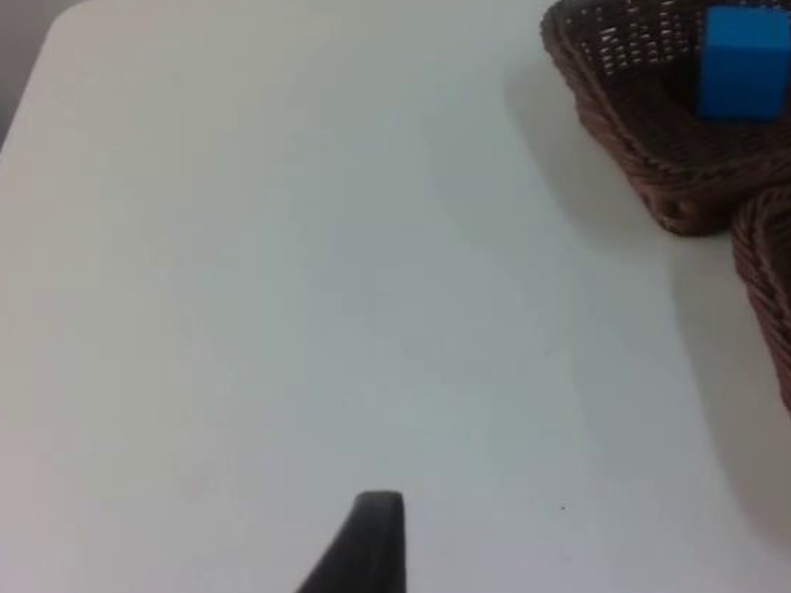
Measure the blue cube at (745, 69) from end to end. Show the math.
Physical size ~ 6.8 cm
Endpoints: (743, 119), (749, 7)
Size in the image = sqrt((749 - 743)**2 + (119 - 7)**2) = 112 px
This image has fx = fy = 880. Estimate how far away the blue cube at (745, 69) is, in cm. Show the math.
Distance from the camera = focal length * physical size / size in the image = 880 * 6.8 / 112 = 53.4 cm
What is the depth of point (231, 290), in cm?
52.8
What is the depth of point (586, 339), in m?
0.486
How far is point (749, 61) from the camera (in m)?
0.530
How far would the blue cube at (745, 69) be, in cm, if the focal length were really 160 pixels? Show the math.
Distance from the camera = focal length * physical size / size in the image = 160 * 6.8 / 112 = 9.7 cm
